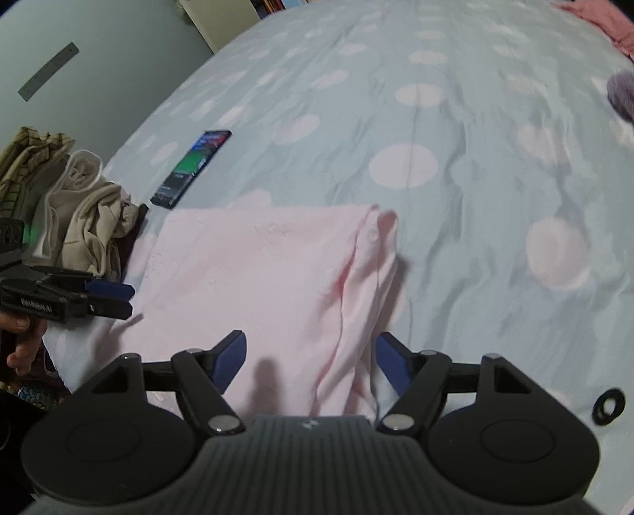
Camera-to-pixel [72, 237] range? I need it in millimeters.
309 mm
Distance, pixel [328, 226] to pixel [464, 359]? I need it in millimeters.
144 mm
closer one? pixel [277, 80] / pixel [464, 359]
Pixel [464, 359]
What's the distance from my viewpoint to pixel [293, 34]? I need it in millimeters.
719 mm
How far is pixel [333, 306] from me, looking through this camera? I need it in millimeters.
191 mm
From this vantage point, how far off is pixel [328, 226]? I need it in millimeters.
224 mm
Could you estimate how far pixel [554, 252] is from the camera? I need it in millimeters.
191 mm
